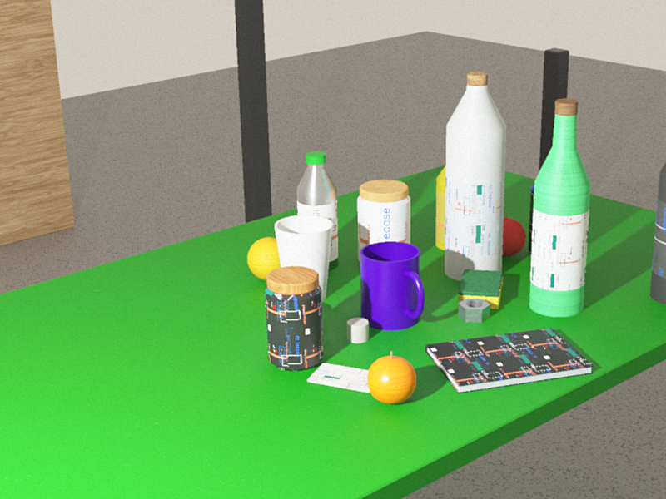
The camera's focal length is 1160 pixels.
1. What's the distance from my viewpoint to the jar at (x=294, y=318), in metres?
Around 1.46m.
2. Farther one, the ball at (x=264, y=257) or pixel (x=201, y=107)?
I think pixel (x=201, y=107).
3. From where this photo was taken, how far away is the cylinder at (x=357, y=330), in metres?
The cylinder at (x=357, y=330) sits about 1.56m away.
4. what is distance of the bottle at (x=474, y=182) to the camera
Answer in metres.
Around 1.70m.
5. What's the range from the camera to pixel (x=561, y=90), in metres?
It's roughly 3.69m from the lens.
